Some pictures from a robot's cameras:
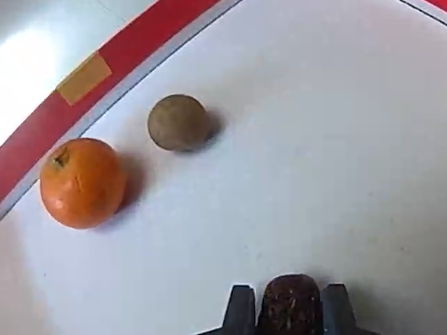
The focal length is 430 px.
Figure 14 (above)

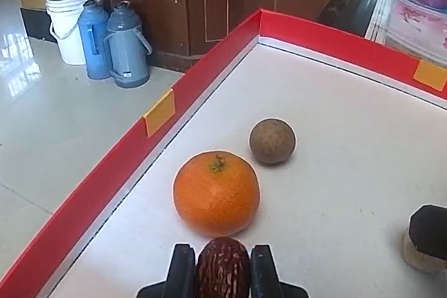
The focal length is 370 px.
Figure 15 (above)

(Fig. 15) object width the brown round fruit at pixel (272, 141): 2.3 cm
